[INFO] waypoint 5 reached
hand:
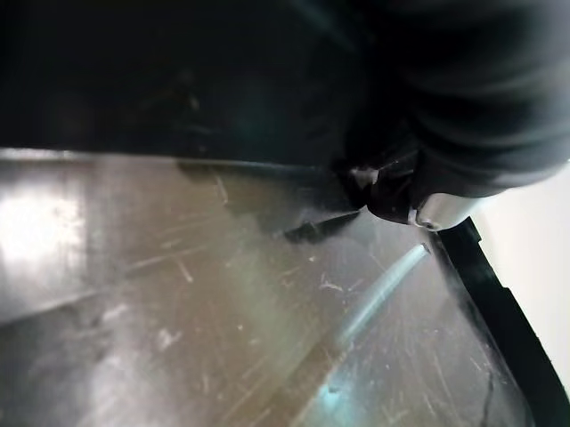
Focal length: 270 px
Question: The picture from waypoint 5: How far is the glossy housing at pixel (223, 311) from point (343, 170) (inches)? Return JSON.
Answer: {"estimate_in": 3}

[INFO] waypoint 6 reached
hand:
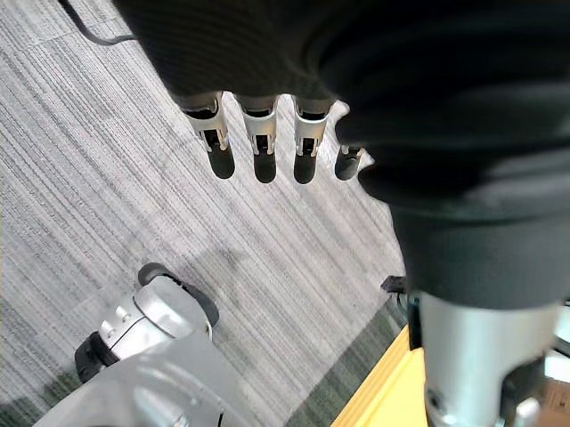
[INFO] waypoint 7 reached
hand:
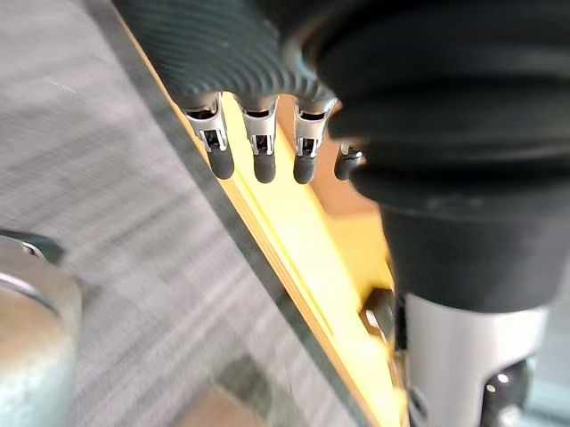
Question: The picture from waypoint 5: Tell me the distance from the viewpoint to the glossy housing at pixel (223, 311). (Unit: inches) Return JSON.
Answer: {"estimate_in": 2}

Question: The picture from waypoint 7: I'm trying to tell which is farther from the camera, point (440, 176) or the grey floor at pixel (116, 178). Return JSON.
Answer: {"estimate": "grey floor at pixel (116, 178)"}

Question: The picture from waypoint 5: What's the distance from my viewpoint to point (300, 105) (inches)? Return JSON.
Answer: {"estimate_in": 3}

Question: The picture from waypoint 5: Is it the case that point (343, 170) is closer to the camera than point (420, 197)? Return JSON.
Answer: {"estimate": false}

